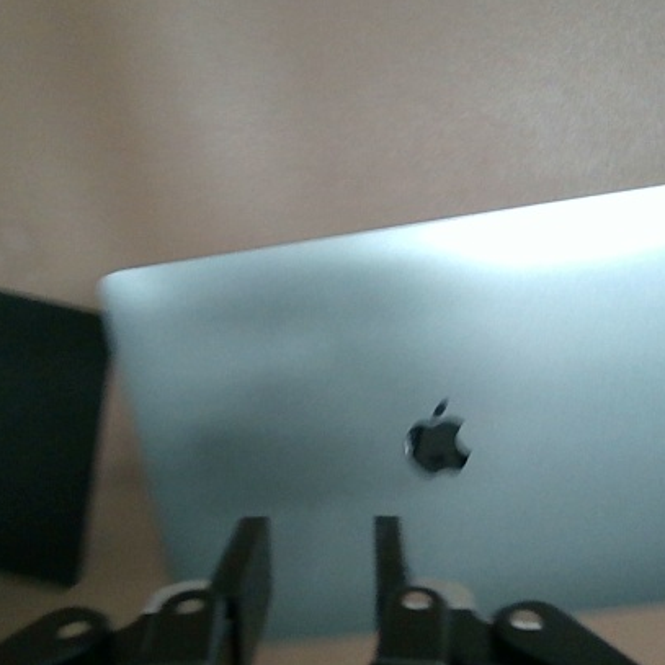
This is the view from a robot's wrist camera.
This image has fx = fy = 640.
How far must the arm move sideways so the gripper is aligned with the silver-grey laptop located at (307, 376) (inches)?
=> About 0.6 inches to the left, I think.
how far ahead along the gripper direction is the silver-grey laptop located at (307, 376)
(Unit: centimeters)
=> The silver-grey laptop located at (307, 376): 15.1 centimeters.
